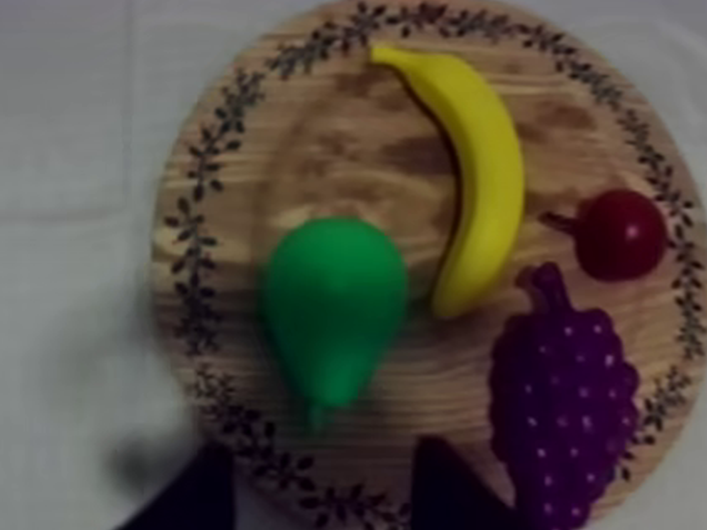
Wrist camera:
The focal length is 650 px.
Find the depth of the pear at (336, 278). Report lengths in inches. 10.3 in.
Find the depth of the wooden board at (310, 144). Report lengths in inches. 12.5 in.
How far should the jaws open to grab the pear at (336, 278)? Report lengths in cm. 6.0 cm.
